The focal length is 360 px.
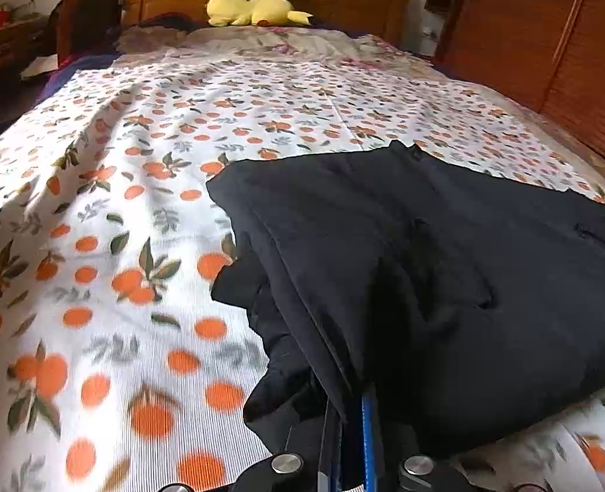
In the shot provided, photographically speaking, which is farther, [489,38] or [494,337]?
[489,38]

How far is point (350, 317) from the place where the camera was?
127 millimetres

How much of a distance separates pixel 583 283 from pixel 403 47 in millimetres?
2107

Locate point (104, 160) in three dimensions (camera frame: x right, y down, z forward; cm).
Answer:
(-22.5, -10.4, 35.8)

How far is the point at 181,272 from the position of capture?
246 millimetres

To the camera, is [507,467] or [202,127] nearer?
[507,467]

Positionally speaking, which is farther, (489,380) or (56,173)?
(56,173)

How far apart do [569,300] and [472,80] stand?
5.077 ft

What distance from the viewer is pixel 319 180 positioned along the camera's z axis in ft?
0.941

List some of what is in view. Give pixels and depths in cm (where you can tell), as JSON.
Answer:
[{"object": "bed", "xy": [93, 273], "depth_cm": 23.4}, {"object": "yellow plush toy", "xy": [253, 7], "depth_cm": 136.7}, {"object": "black garment", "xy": [448, 284]}]

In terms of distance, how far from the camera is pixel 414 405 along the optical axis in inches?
4.97

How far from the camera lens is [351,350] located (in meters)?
0.118

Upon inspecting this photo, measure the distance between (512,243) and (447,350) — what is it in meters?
0.140

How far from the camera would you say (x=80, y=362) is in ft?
0.537

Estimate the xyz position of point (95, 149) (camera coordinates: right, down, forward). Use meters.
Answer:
(-0.254, -0.126, 0.377)

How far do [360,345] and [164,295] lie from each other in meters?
0.157

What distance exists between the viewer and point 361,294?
13.8 cm

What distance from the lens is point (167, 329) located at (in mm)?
201
